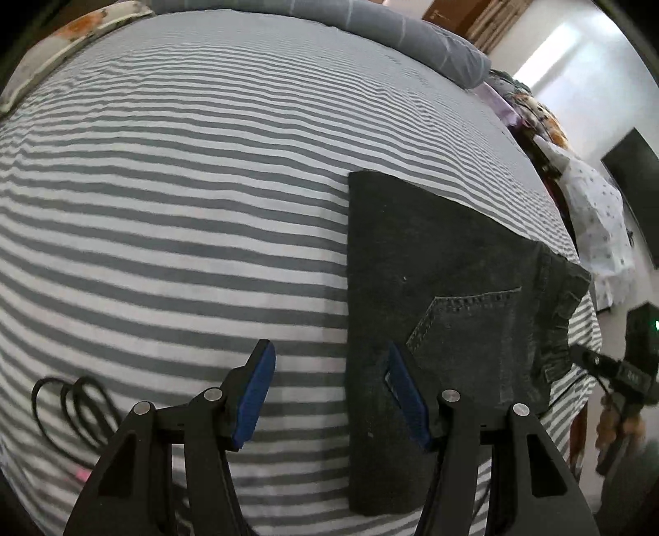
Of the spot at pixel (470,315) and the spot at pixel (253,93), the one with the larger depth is the spot at pixel (253,93).
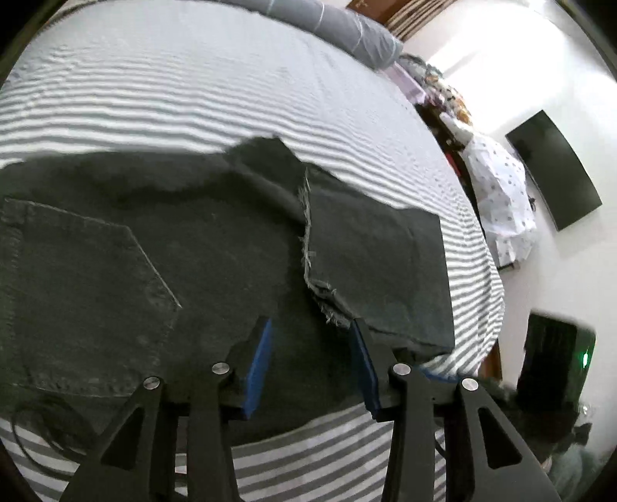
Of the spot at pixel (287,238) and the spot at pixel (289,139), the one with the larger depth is the spot at pixel (289,139).
